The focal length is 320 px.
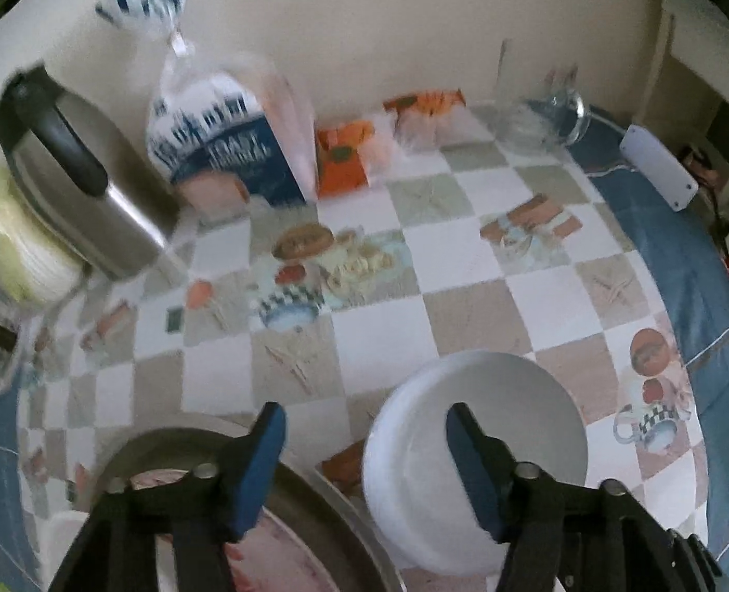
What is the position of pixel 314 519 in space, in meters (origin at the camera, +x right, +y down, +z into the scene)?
(-0.024, 0.105, 0.123)

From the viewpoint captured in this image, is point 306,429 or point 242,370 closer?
point 306,429

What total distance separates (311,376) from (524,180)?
265 mm

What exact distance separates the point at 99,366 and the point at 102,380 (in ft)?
0.06

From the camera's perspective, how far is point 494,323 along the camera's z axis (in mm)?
211

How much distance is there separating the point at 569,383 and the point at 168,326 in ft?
1.08

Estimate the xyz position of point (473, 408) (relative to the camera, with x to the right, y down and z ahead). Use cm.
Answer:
(6.1, 6.1, 16.1)

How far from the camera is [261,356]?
22.4 cm

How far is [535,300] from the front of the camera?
0.21 meters

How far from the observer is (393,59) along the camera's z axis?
29.8cm

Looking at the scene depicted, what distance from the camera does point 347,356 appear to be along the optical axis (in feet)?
0.70

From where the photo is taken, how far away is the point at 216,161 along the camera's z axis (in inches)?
8.85

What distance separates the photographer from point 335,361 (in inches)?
8.44

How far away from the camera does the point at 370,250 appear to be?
0.831 ft

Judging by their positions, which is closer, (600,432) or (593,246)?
(600,432)

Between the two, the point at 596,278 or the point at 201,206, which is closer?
the point at 596,278

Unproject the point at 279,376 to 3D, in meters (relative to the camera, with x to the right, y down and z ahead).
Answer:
(-0.060, 0.056, 0.215)

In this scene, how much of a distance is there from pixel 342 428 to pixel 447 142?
284mm

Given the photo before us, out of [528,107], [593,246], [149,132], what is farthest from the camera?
[528,107]

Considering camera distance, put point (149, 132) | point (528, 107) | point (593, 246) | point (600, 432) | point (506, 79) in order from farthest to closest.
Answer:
1. point (528, 107)
2. point (506, 79)
3. point (593, 246)
4. point (149, 132)
5. point (600, 432)

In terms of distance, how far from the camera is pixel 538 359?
194 millimetres

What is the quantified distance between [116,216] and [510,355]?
0.35 meters

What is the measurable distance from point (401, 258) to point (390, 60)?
0.26m
